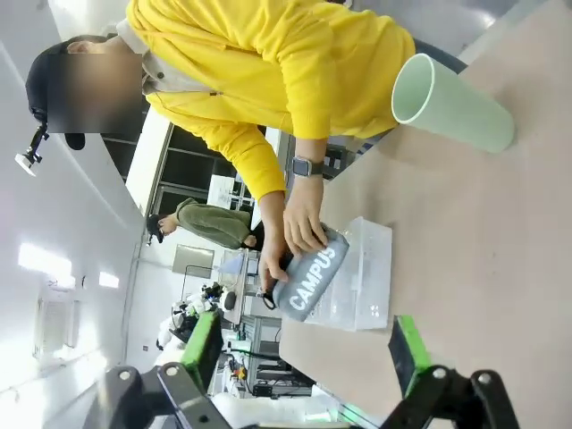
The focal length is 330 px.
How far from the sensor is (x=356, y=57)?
22.25 inches

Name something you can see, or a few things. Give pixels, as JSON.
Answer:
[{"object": "cup", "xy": [451, 105]}, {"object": "pouch", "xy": [308, 273]}]

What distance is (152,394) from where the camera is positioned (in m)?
0.091

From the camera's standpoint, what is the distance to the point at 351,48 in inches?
21.87

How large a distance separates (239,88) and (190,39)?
0.461 feet

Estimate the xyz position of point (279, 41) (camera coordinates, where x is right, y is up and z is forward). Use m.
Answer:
(-0.003, 0.303, 0.481)

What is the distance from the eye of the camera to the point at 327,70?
511mm

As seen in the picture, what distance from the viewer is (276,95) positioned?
62.5 centimetres

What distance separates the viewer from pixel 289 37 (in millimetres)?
479

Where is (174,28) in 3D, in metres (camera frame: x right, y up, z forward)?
(-0.193, 0.356, 0.495)

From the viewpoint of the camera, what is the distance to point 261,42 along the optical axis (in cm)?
49.2

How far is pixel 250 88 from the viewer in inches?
24.06

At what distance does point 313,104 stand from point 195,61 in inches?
9.65
